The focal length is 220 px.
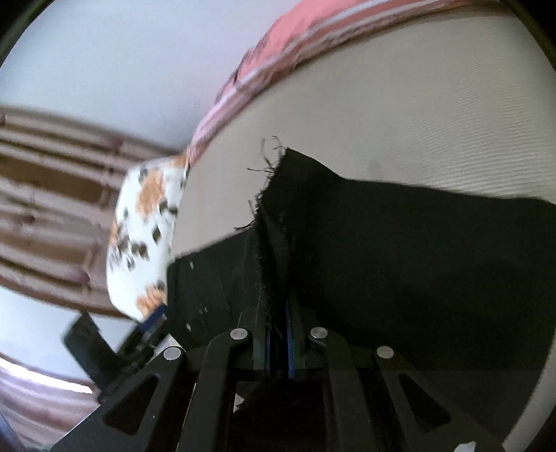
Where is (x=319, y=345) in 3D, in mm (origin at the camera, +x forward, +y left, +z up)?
(69, -15, -43)

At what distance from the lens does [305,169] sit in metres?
0.131

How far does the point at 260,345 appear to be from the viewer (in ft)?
0.232

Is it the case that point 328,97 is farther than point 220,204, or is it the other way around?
point 220,204

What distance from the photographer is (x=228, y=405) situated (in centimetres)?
4.4

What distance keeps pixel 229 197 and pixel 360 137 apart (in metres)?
0.243

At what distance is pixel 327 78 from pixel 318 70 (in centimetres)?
3.6

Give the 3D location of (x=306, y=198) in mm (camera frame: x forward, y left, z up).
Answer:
(130, -17, 16)

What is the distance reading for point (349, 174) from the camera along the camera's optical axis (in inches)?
7.50

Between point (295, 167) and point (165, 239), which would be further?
point (165, 239)

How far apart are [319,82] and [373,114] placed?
0.393 feet

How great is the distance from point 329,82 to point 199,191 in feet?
1.291

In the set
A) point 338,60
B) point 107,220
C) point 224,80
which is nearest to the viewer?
point 338,60

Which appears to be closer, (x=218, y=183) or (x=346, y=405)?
(x=346, y=405)

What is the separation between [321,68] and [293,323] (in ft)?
1.069

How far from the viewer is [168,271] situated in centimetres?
39.0

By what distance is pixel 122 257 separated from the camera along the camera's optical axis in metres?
0.639

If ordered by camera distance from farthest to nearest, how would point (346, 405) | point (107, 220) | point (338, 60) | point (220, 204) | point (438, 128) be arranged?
point (107, 220)
point (220, 204)
point (338, 60)
point (438, 128)
point (346, 405)

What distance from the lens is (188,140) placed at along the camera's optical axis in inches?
36.05

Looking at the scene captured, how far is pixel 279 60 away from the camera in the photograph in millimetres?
273

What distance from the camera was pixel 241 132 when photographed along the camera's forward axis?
39.3 centimetres

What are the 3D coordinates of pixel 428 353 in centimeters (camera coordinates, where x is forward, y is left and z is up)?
(7.7, -7.8, -6.5)

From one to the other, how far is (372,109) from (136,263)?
2.491 ft
